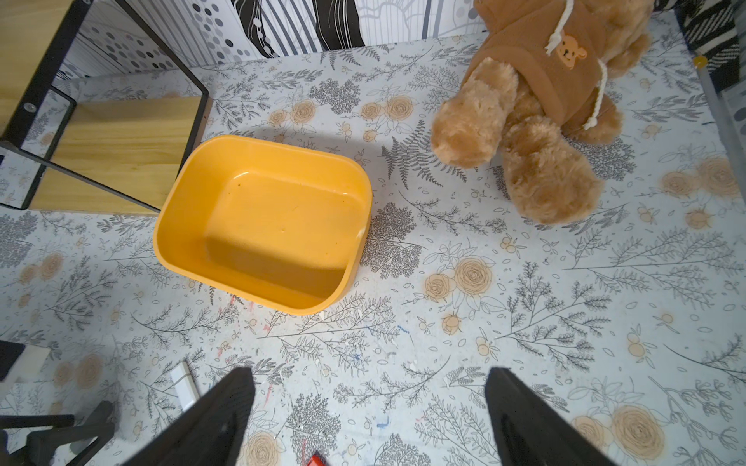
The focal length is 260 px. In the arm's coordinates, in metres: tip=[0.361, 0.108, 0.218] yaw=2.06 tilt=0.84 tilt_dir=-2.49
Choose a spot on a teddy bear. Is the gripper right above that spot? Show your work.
Teddy bear: pixel (532, 99)
Going straight down, the gripper lands at: (402, 353)
Error right in the picture ≈ 0.143 m
Error up in the picture ≈ 0.225 m
Picture right, in the arm's axes = (cos(yaw), sin(yaw)) = (cos(2.06), sin(2.06)) = (-0.470, 0.883)
Picture up, in the arm's axes = (-sin(yaw), cos(yaw)) = (-0.883, -0.470)
Move = error right * picture right + error up * picture up = 0.143 * (-0.470, 0.883) + 0.225 * (-0.883, -0.470) = (-0.266, 0.021) m
Goal = tip + move = (0.361, 0.108) + (-0.266, 0.021) = (0.095, 0.129) m
Distance to move = sqrt((-0.266)^2 + 0.021^2) = 0.267 m
Lined up (within 0.02 m)? 0.267 >= 0.02, so no
